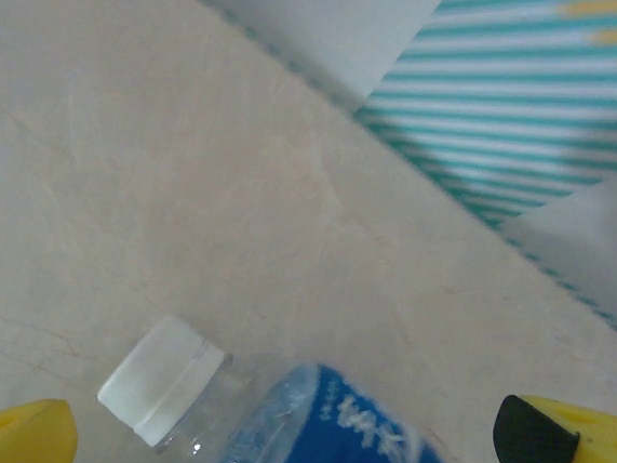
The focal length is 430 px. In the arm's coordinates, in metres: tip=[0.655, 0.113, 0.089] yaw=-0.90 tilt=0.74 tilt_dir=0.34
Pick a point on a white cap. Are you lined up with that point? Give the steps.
White cap: pixel (162, 379)
Going straight down, the gripper lands at: (235, 398)
Error right in the image ≈ -0.026 m
Error up in the image ≈ 0.006 m
Image right, in the arm's axes = (cos(yaw), sin(yaw)) = (cos(-0.90), sin(-0.90)) = (0.622, -0.783)
Image up, in the arm's axes = (-sin(yaw), cos(yaw)) = (0.783, 0.622)
Move = error right · image right + error up · image up = -0.026 · (0.622, -0.783) + 0.006 · (0.783, 0.622) = (-0.011, 0.024) m
Target = tip + move = (0.655, 0.113) + (-0.011, 0.024) = (0.644, 0.137) m
Length of the move = √((-0.011)² + 0.024²) = 0.026 m
Lined up (within 0.02 m)? 0.026 ≥ 0.02, so no
